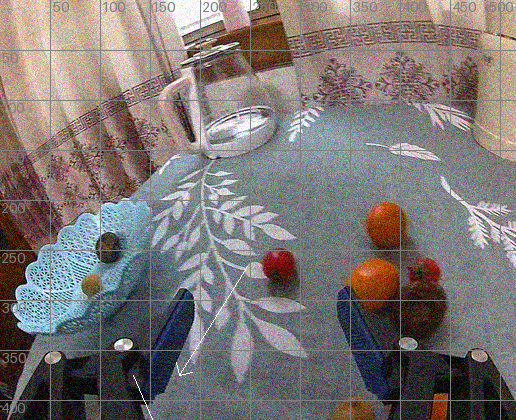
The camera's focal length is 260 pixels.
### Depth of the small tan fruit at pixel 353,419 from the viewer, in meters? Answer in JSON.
{"result_m": 0.104}

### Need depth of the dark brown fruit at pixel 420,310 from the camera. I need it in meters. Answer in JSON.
{"result_m": 0.141}

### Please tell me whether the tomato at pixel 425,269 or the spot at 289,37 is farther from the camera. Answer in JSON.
{"result": "spot at 289,37"}

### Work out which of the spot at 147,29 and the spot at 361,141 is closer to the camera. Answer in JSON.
{"result": "spot at 361,141"}

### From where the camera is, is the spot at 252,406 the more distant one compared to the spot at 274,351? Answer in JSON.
{"result": false}

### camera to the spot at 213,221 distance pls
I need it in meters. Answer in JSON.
{"result_m": 0.317}

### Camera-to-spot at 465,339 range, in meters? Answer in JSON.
{"result_m": 0.128}

